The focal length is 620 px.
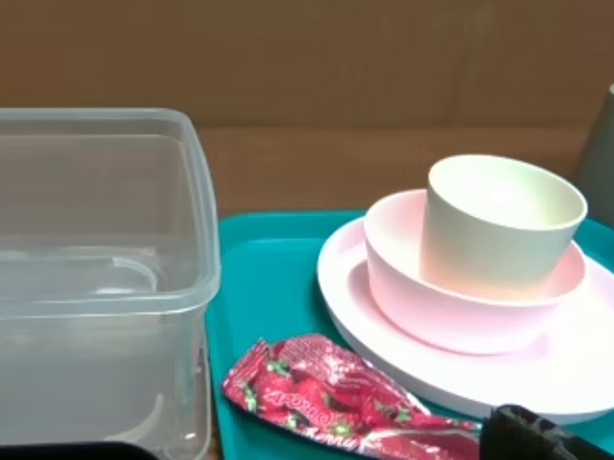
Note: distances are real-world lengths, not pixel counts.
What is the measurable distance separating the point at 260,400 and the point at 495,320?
0.129 m

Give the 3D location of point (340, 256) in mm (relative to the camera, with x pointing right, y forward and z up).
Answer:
(20, 410, -17)

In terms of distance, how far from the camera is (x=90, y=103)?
1.935ft

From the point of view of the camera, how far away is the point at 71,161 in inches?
14.08

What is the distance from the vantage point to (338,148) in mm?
611

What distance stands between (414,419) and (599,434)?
0.106m

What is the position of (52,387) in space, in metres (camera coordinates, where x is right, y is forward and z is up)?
(-0.112, 0.258, -0.070)

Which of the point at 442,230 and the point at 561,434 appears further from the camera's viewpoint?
the point at 442,230

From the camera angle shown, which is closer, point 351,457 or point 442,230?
point 351,457

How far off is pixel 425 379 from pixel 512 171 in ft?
0.412

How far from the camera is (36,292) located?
36.2 cm

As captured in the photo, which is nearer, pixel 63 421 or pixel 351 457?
pixel 63 421

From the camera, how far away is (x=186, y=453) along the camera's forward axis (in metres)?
0.276

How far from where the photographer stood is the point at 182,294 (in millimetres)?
224

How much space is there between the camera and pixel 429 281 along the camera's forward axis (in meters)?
0.359

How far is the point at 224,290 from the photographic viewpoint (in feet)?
1.282

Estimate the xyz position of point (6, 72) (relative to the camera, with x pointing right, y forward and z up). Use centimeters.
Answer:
(-29.3, 55.7, 15.5)

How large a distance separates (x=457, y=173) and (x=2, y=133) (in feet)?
0.861

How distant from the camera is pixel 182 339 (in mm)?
248

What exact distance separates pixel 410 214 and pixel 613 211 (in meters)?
0.176

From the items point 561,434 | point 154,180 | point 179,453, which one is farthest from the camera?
point 154,180

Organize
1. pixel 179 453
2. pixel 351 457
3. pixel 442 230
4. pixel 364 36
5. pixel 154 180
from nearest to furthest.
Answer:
pixel 179 453 → pixel 351 457 → pixel 442 230 → pixel 154 180 → pixel 364 36

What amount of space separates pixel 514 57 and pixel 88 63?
0.425m
